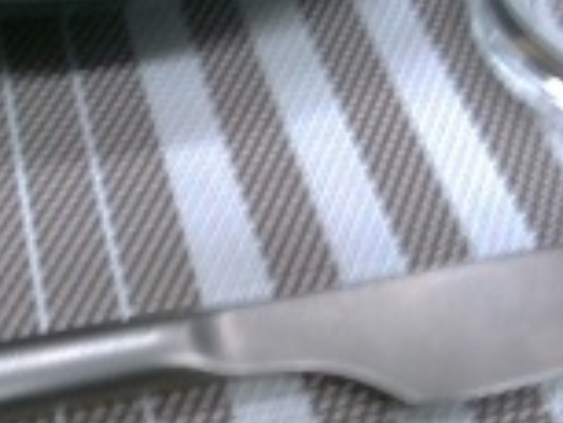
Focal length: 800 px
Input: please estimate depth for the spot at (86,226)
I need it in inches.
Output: 5.1 in
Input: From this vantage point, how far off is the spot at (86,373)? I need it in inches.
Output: 4.3 in
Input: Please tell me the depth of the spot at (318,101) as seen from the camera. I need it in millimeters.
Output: 151 mm
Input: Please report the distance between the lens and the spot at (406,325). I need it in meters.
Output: 0.124 m
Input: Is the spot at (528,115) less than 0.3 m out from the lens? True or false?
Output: true
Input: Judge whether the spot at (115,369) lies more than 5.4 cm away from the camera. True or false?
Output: true
